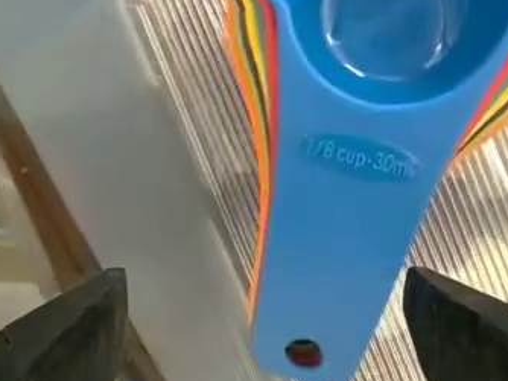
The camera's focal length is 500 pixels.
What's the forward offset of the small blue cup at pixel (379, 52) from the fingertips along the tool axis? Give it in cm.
0.8 cm.
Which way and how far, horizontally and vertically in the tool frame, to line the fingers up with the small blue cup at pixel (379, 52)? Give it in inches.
Right: 0.7 in and up: 2.0 in.
